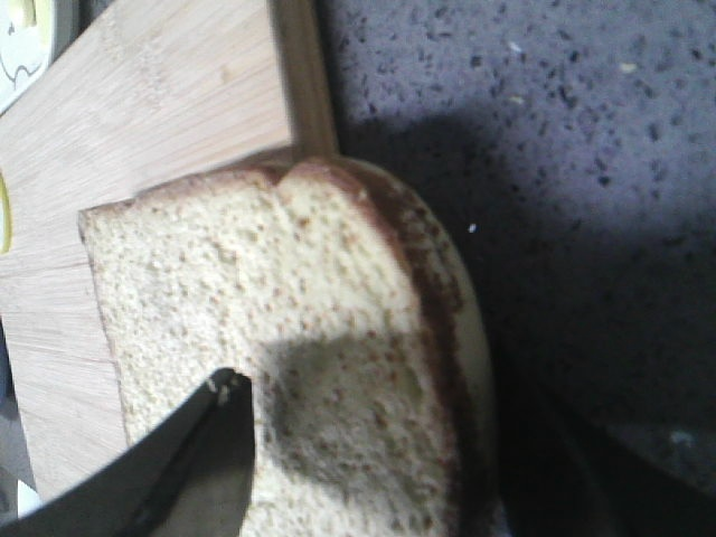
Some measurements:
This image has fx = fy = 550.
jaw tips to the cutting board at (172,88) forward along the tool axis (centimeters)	8
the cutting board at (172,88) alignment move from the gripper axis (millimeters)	left: 60 / up: 59
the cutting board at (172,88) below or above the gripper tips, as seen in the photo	above
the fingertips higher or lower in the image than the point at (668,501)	higher
